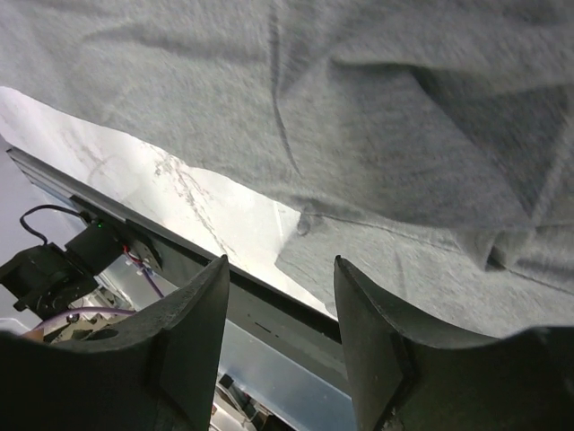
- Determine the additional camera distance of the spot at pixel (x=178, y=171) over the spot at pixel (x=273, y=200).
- 0.057m.
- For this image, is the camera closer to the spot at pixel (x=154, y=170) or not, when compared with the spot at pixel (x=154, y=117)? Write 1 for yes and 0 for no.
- 0
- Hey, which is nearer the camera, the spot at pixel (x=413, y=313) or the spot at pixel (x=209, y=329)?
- The spot at pixel (x=413, y=313).
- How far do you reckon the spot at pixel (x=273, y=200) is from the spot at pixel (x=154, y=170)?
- 0.139m.
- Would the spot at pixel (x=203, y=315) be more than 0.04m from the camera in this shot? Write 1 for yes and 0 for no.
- 1
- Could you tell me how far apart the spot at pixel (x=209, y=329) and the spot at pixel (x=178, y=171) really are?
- 0.205m.
